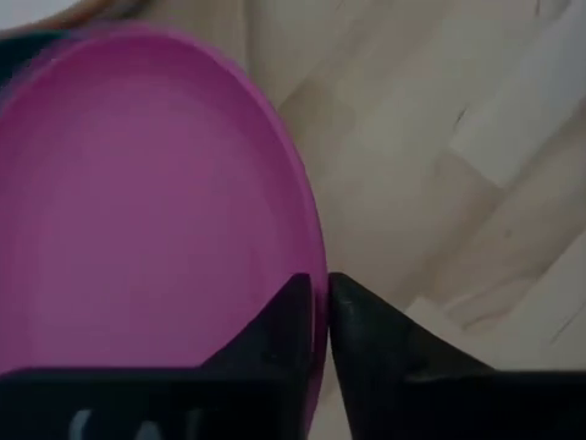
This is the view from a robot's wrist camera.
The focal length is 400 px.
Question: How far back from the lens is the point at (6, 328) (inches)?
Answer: Approximately 6.3 in

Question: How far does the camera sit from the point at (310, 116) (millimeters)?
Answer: Approximately 247 mm

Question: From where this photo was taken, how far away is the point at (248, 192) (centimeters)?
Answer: Approximately 13.2 cm

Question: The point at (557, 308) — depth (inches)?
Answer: Approximately 9.4 in

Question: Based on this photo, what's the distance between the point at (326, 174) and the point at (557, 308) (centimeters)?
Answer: Approximately 16.3 cm

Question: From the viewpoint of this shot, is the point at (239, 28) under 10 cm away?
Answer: No

